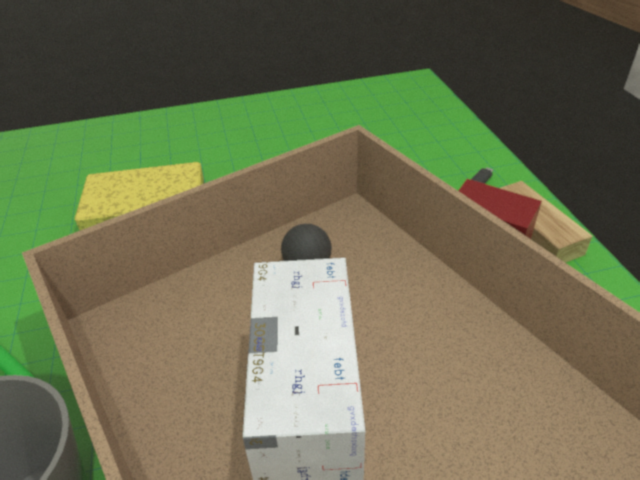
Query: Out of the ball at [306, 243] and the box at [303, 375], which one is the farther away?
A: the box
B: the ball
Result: B: the ball
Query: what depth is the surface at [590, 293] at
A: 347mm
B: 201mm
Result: A: 347mm
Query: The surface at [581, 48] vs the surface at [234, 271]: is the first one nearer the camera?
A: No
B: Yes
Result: A: No
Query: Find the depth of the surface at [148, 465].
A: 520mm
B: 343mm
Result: B: 343mm
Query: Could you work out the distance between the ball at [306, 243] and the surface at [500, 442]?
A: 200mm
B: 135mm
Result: A: 200mm
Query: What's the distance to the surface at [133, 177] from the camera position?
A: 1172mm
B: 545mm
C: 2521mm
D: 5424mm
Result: B: 545mm
